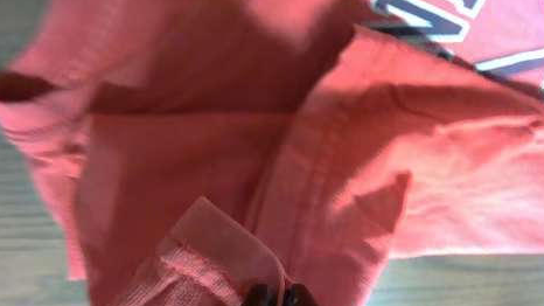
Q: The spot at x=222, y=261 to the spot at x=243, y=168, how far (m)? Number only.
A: 0.066
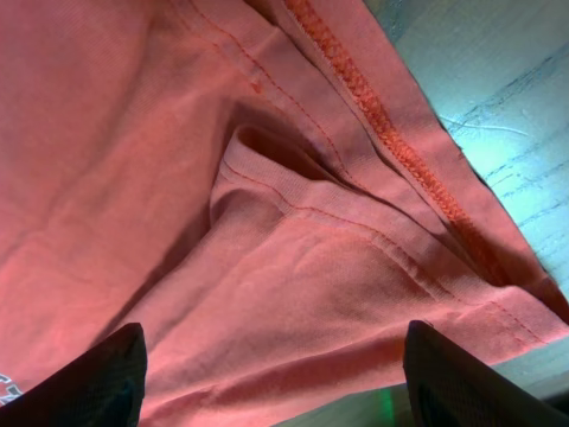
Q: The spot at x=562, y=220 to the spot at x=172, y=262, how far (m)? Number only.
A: 0.160
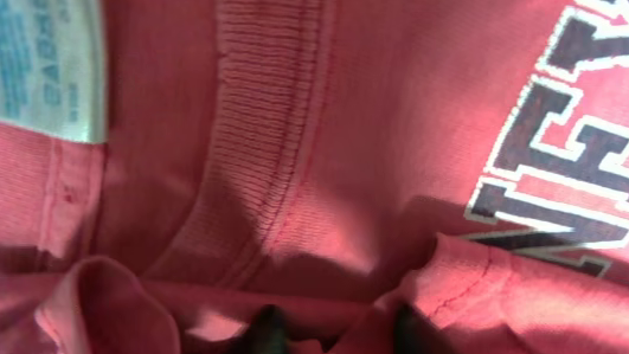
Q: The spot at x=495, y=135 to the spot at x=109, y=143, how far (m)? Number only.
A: 0.079
